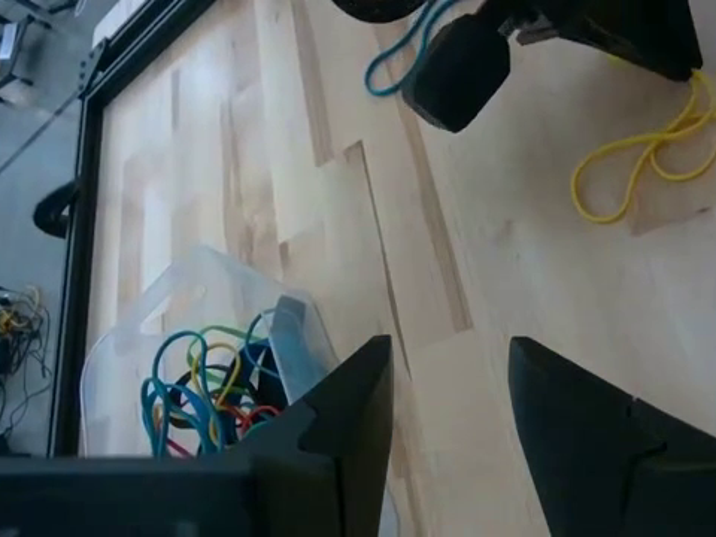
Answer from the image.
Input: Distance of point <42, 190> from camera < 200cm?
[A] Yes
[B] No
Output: B
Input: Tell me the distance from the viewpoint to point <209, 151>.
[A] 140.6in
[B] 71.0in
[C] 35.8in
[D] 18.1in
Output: D
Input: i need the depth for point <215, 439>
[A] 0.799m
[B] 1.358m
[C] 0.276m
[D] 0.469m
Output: C
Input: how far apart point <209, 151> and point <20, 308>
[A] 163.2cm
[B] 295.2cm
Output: B
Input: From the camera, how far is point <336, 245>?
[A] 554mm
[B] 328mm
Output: B
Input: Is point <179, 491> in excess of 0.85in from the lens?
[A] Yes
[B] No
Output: A
